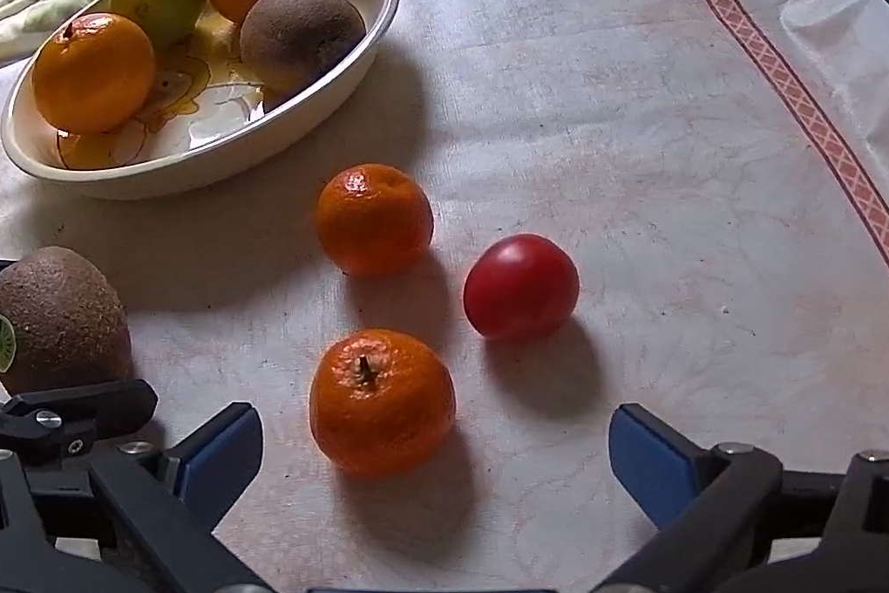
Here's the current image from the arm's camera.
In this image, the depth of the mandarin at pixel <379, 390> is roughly 0.16m.
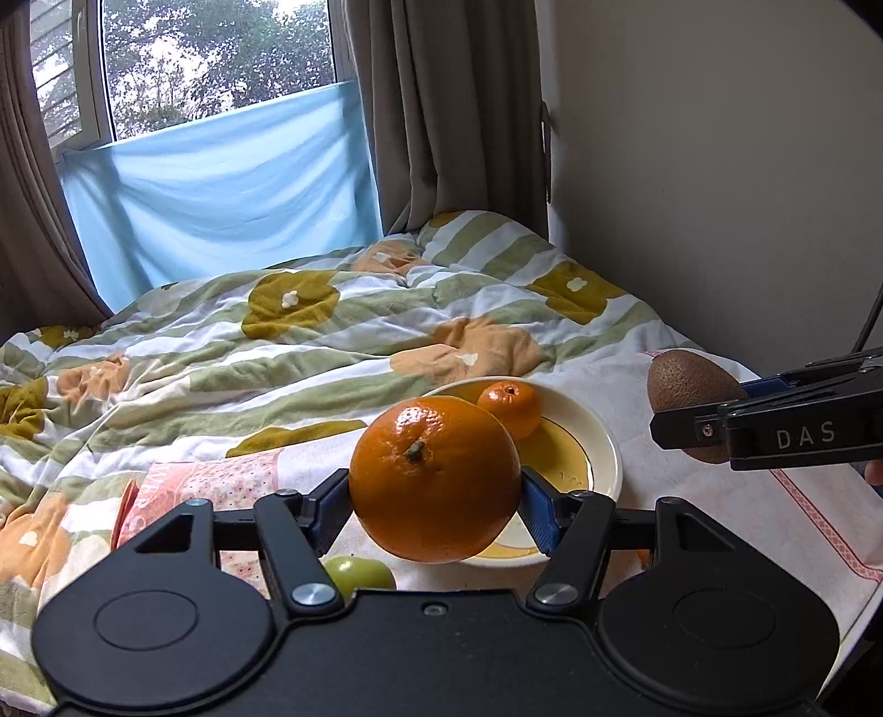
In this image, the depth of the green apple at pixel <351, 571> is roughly 0.24m.
